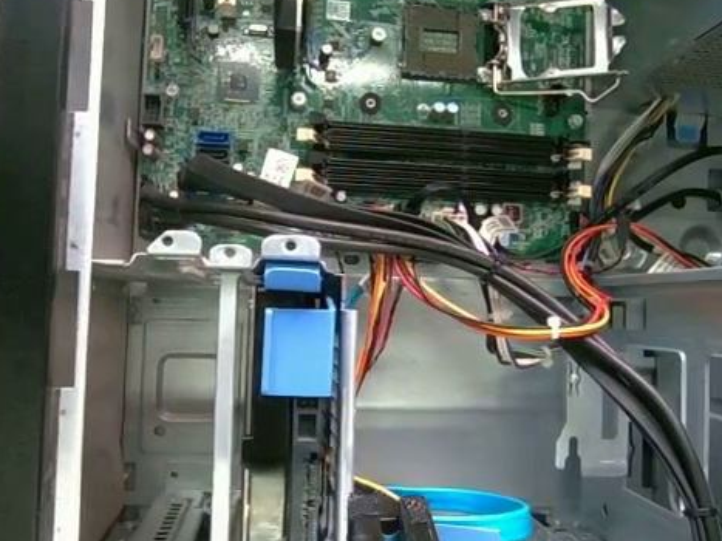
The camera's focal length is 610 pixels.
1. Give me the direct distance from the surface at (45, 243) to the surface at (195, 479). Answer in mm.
Around 202 millimeters.
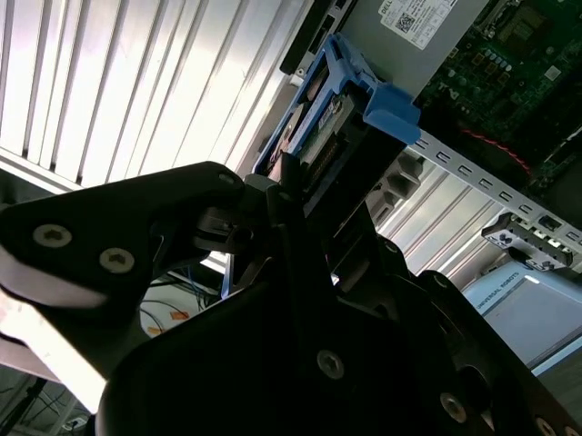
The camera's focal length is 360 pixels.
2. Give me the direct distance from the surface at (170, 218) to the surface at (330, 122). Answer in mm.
Around 76 millimeters.
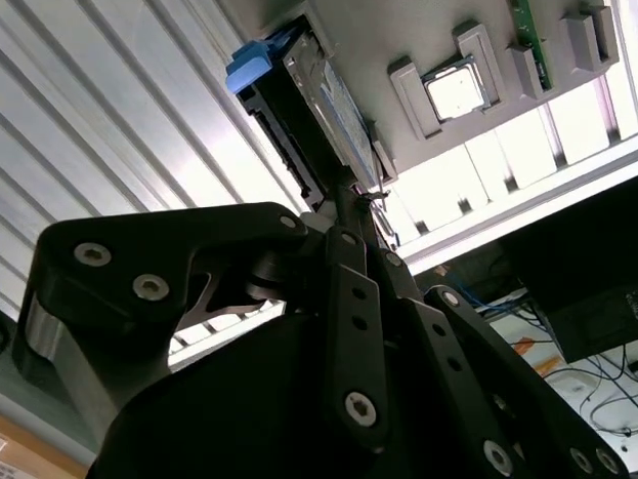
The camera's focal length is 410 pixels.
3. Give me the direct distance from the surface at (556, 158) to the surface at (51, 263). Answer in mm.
Around 348 millimeters.
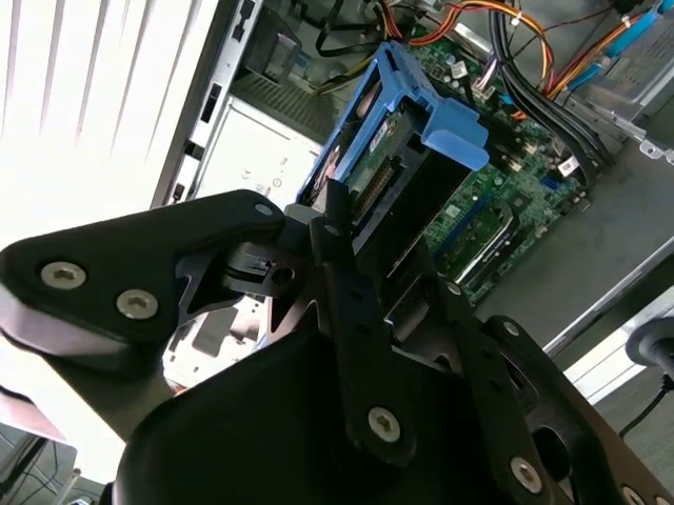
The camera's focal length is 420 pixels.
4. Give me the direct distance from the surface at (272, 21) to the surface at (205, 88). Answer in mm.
Around 58 millimeters.
